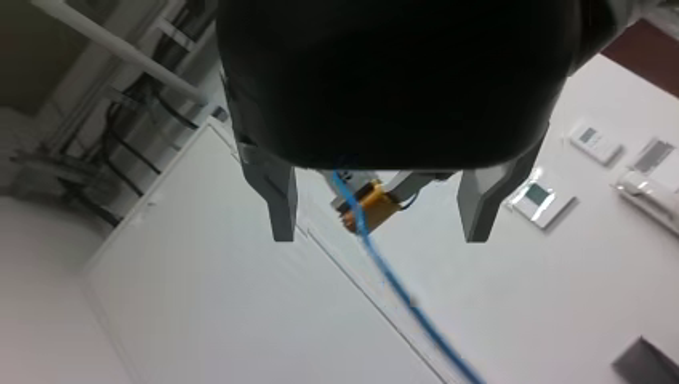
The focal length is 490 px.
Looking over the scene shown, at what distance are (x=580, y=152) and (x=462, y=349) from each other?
616 mm

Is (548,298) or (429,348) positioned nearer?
(429,348)

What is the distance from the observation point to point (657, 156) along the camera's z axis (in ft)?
4.07

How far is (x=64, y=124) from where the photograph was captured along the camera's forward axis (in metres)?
1.69

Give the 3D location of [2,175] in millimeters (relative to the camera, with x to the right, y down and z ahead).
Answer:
(-1241, -116, 1764)

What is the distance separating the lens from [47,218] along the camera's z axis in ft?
5.66

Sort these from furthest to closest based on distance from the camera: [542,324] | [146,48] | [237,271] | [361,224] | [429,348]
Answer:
[146,48], [237,271], [542,324], [429,348], [361,224]

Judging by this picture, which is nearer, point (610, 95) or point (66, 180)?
point (610, 95)

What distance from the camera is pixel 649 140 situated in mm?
1250

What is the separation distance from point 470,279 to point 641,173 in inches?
19.91

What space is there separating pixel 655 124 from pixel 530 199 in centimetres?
35.7

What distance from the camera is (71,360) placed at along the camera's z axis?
4.266 feet

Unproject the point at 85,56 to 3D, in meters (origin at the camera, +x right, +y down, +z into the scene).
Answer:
(-1.182, -0.687, 2.226)

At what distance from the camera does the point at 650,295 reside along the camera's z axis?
1.16m

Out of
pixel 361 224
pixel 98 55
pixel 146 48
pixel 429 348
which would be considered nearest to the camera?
pixel 361 224

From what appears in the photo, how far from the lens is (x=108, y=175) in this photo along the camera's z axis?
6.150ft

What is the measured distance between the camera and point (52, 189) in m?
1.84

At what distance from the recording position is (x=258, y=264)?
4.307ft

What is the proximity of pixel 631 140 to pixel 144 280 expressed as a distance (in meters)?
1.42

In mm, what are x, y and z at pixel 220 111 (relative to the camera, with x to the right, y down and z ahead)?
(-461, -355, 1799)

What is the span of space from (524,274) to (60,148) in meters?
1.59

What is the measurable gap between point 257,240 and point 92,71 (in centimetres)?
141.8

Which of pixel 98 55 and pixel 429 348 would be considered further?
pixel 98 55
